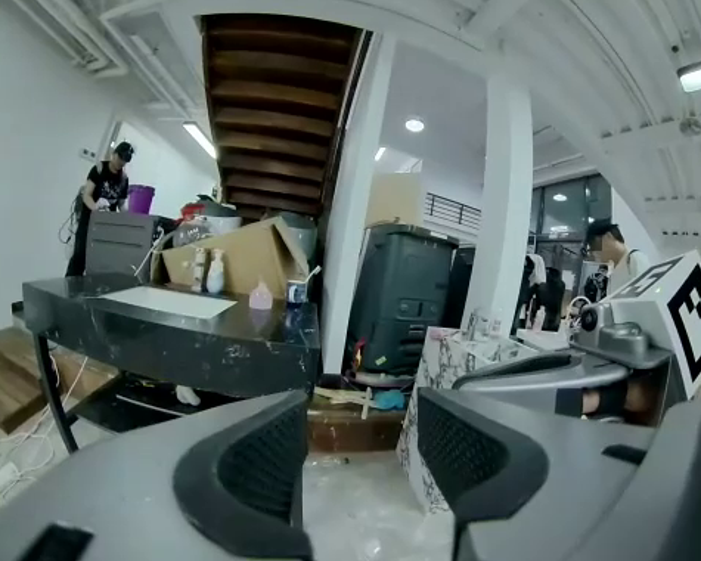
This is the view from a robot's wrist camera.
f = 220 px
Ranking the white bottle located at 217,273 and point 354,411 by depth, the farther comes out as point 354,411.
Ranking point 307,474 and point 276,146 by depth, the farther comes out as point 276,146.
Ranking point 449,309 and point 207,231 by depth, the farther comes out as point 449,309.
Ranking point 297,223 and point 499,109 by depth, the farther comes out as point 297,223.
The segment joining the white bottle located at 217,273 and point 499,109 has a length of 1974 millimeters.
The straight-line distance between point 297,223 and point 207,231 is 968 millimeters.
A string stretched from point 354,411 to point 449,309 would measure 1020 millimeters.
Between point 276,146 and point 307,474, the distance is 2761 millimeters.
